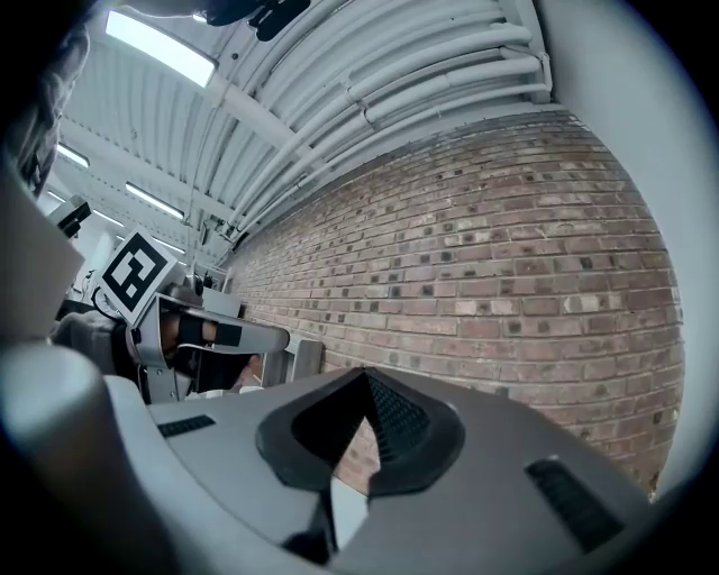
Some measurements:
[request] I wonder if the point at (491, 167) is further away from the camera than the point at (331, 230).
[reply] no
[request] Please tell me the depth of the point at (446, 283) as seen from the camera. (Unit: mm)
[reply] 511 mm
[request] How far is the point at (453, 220) from where the picture was taken (mm)?
[reply] 560 mm
[request] Does the point at (396, 155) fall at a range of less than 2000 mm from the camera?
[reply] yes
[request] How far into the scene is the point at (343, 259), counting from the camera (mm)?
[reply] 834 mm
[request] Find the depth of the point at (220, 217). (Unit: mm)
[reply] 2137 mm
